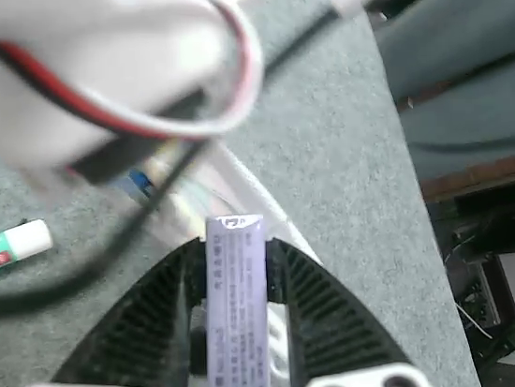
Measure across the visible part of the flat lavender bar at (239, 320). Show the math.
Real span: about 1.7 cm
Opposite edges: (207, 321), (266, 320)
Span in the image = sqrt((266 - 207)^2 + (321 - 320)^2) = 59 px
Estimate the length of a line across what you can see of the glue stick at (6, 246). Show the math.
Real span: about 2.0 cm
Opposite edges: (1, 231), (13, 263)
Span in the image = sqrt((13 - 1)^2 + (263 - 231)^2) = 34 px
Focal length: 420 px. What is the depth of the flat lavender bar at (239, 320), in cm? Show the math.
Distance from the camera = focal length * real span / span in the image = 420 * 1.7 / 59 = 12.1 cm
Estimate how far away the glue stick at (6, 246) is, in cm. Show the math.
Distance from the camera = focal length * real span / span in the image = 420 * 2.0 / 34 = 24.7 cm
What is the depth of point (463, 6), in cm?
72.0
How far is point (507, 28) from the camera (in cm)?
67.6
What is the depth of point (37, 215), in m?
0.27
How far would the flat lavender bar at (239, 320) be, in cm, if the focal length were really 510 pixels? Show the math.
Distance from the camera = focal length * real span / span in the image = 510 * 1.7 / 59 = 14.7 cm
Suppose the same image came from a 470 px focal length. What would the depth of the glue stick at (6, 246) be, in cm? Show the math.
Distance from the camera = focal length * real span / span in the image = 470 * 2.0 / 34 = 27.6 cm
